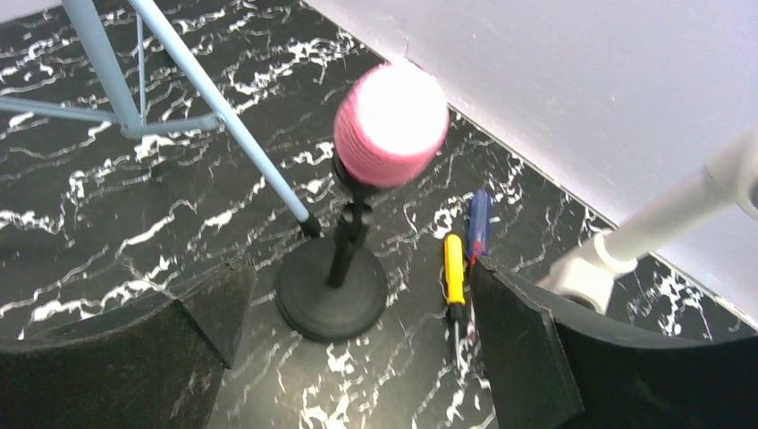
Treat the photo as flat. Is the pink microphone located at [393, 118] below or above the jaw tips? above
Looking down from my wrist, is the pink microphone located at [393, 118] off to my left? no
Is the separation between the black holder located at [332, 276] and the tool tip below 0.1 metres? no
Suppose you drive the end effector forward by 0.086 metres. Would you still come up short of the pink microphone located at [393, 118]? no
